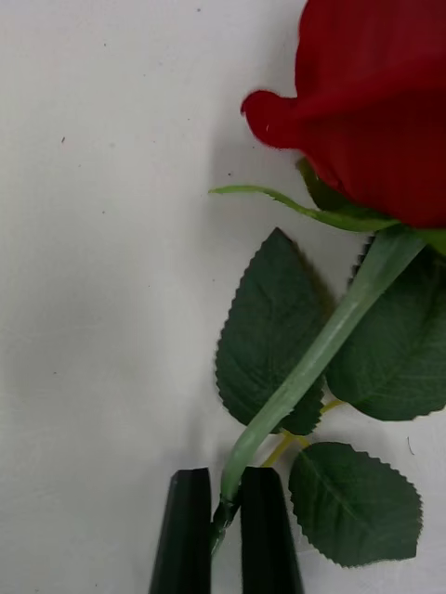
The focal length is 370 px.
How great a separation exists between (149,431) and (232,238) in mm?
63

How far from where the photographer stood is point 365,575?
0.118 meters

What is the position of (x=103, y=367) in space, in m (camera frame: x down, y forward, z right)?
(0.021, 0.109, -0.034)

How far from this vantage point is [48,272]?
10.5cm

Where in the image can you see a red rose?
[376, 111]

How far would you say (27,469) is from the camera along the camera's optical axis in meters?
0.115

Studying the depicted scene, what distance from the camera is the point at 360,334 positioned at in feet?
0.303

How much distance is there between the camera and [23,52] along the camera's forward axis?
96mm

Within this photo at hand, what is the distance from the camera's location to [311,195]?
0.099m

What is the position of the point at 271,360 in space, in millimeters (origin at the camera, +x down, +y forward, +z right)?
(16, 96, 14)

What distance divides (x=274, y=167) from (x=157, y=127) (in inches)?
1.31

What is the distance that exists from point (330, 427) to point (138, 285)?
7.0 cm

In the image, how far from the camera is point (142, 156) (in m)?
0.099

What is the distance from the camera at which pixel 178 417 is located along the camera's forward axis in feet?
0.363

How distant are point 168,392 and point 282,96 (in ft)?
0.292
